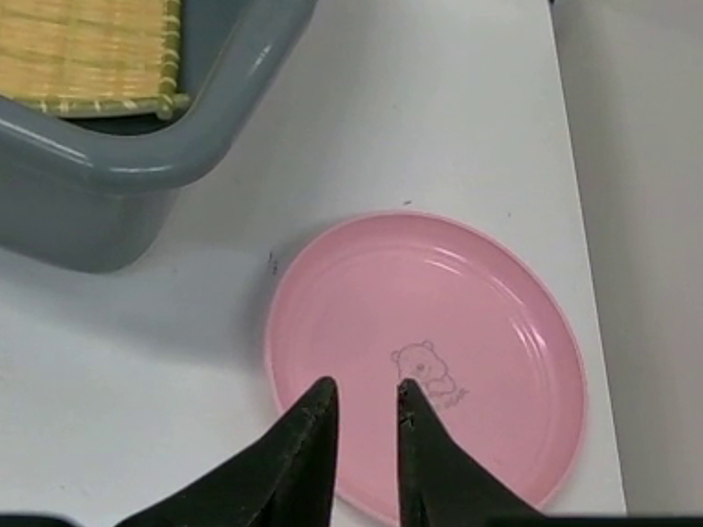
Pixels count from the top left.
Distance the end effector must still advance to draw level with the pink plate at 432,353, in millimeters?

I'd say 176mm.

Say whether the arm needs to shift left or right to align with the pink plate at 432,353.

Hmm, right.

